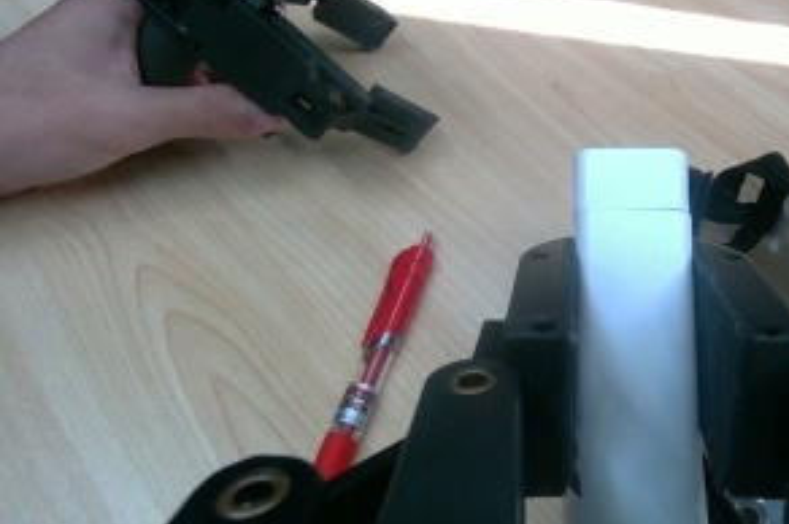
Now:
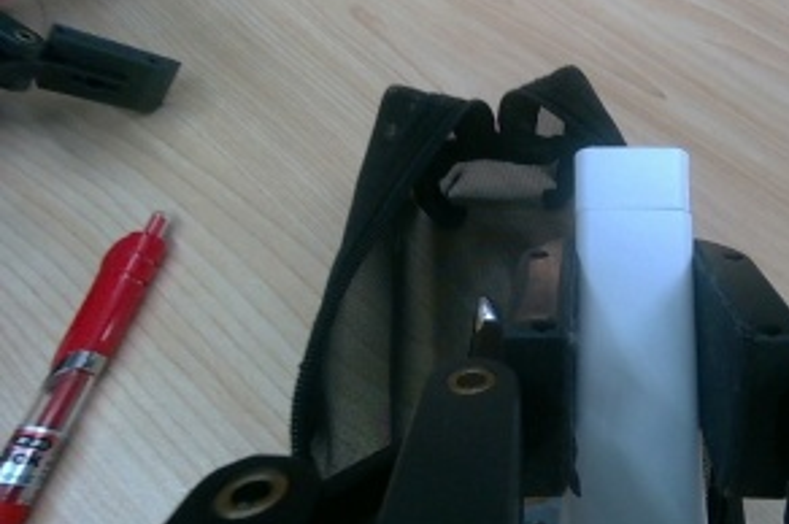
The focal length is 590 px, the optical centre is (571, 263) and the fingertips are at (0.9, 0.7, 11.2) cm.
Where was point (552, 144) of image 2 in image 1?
[745, 208]
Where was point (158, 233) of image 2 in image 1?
[428, 247]
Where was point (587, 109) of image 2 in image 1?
out of view
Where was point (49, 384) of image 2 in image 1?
[365, 357]
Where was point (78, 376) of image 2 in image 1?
[383, 351]
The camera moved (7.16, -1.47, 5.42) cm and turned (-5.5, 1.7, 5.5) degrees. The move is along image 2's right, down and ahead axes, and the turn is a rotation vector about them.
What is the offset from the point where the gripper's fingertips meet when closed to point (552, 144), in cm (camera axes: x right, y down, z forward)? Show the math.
In image 1: (745, 208)
Lens distortion: small
Corrected for the turn = (745, 208) rotated by (5.5, -1.7, -5.5) degrees = (720, 135)
Shift in x = 720 - 552 = 168 px
Pixels from centre = 720 - 571 = 149 px
Depth = (focal length * move right - pixels from centre * move ahead) / shift = (590 * 7.16 - 149 * 5.42) / 168 = (4224.4 - 807.58) / 168 = 3416.82 / 168 = 20.3 cm
Right of the camera = (x - centre x) * depth / focal length = (552 - 571) * 20.3 / 590 = -0.7 cm
Down from the camera = (y - centre y) * depth / focal length = (144 - 263) * 20.3 / 590 = -4.1 cm
Offset = (right, down, depth) - fingertips = (-0.7, -4.1, 20.3) - (0.9, 0.7, 11.2) = (-1.6, -4.8, 9.1) cm
Is that point where the fingertips would close? no
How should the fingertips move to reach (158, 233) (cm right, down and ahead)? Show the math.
In image 1: (428, 247)
Lens distortion: small
Corrected for the turn = (428, 247) rotated by (5.5, -1.7, -5.5) degrees = (405, 205)
Shift in x = 405 - 158 = 247 px
Pixels from centre = 405 - 571 = -166 px
Depth = (focal length * move right - pixels from centre * move ahead) / shift = (590 * 7.16 - (-166) * 5.42) / 247 = (4224.4 - (-899.72)) / 247 = 5124.12 / 247 = 20.7 cm
Right of the camera: about -14.7 cm
Down from the camera: about -1.1 cm
Offset = (right, down, depth) - fingertips = (-14.7, -1.1, 20.7) - (0.9, 0.7, 11.2) = (-15.6, -1.8, 9.5) cm
Is that point where the fingertips would close? no
